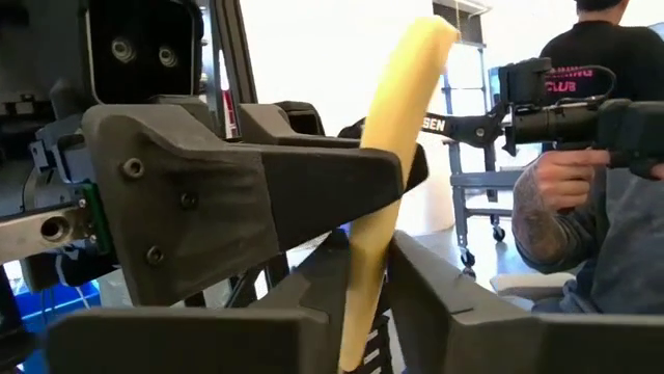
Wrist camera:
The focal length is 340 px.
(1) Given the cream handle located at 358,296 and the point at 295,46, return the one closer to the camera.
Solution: The cream handle located at 358,296.
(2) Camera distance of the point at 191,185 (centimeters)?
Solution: 9.2 cm.
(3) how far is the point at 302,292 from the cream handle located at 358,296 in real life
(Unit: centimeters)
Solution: 3.6 cm.
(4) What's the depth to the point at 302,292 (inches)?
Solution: 2.6 in.
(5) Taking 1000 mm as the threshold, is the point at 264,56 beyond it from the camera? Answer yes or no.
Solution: Yes.
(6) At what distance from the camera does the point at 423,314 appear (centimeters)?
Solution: 6.9 cm.
